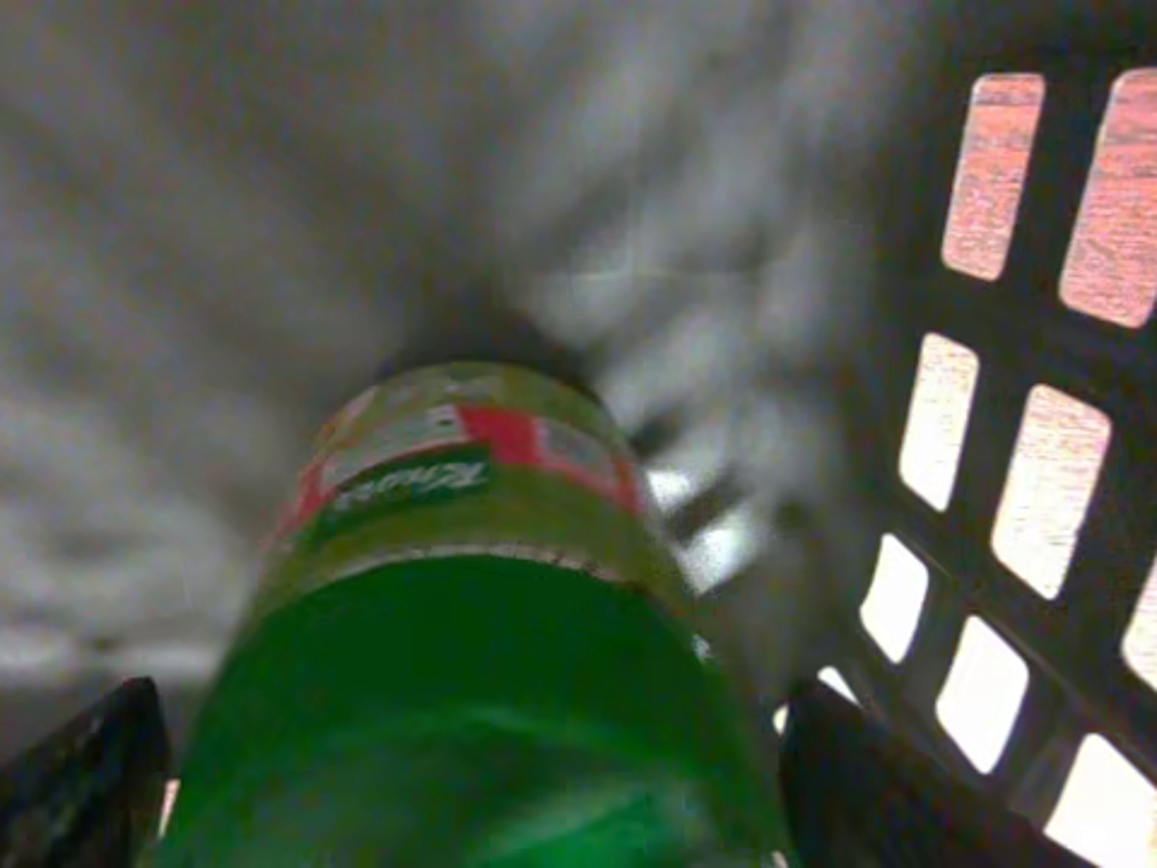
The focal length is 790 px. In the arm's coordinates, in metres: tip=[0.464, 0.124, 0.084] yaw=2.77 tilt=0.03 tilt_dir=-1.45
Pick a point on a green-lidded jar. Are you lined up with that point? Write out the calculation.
Green-lidded jar: at (466, 555)
Spot straight below the gripper: (489, 485)
Gap right in the image ≈ -0.002 m
Gap up in the image ≈ 0.023 m, after correcting for the viewing angle (in raw pixels, the point is below the landing spot)
Image right, in the arm's axes = (cos(yaw), sin(yaw)) = (cos(2.77), sin(2.77)) = (-0.932, 0.363)
Image up, in the arm's axes = (-sin(yaw), cos(yaw)) = (-0.363, -0.932)
Move = gap right × image right + gap up × image up = -0.002 × (-0.932, 0.363) + 0.023 × (-0.363, -0.932) = (-0.006, -0.022) m
New position = tip + move = (0.464, 0.124) + (-0.006, -0.022) = (0.458, 0.102) m
Length of the move = √((-0.006)² + (-0.022)²) = 0.023 m
Lined up (within 0.02 m)? 0.023 ≥ 0.02, so no
